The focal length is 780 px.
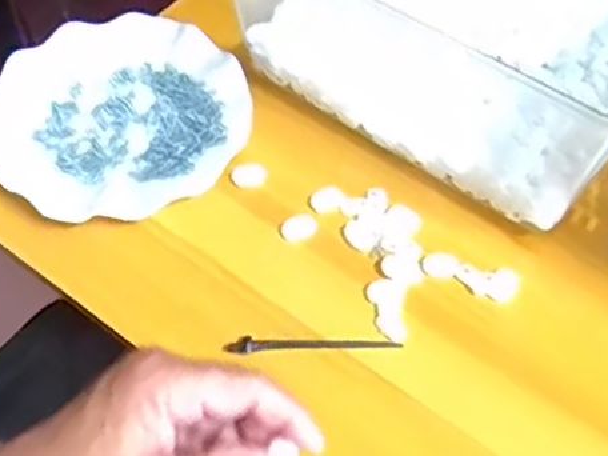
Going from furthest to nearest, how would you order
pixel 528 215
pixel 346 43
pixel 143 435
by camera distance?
pixel 346 43 → pixel 528 215 → pixel 143 435

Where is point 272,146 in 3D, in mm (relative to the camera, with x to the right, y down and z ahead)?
(-22, -58, 552)

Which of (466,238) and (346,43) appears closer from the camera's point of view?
(466,238)

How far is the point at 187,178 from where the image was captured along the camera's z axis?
1.723 feet

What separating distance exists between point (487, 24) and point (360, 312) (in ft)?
0.889

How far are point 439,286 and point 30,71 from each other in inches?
13.18

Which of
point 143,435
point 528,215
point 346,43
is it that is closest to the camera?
point 143,435

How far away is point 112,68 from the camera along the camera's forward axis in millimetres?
592

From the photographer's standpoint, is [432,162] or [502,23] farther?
[502,23]

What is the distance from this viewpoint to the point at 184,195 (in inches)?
20.52

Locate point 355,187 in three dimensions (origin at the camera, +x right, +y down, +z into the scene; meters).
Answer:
(0.036, -0.028, 0.541)

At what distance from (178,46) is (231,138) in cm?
10.4

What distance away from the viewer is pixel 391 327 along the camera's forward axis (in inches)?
18.94

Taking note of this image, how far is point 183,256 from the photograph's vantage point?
510mm

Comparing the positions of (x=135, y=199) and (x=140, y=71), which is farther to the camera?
(x=140, y=71)

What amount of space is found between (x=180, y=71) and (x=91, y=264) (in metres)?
0.167

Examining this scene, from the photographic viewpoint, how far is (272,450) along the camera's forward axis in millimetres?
359

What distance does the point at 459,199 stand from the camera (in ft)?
1.786

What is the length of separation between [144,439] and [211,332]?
167 millimetres

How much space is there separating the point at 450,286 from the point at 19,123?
319mm

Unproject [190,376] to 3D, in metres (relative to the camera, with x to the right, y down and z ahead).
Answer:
(-0.050, 0.065, 0.338)

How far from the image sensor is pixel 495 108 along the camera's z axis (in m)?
0.561

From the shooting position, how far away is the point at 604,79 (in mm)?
558
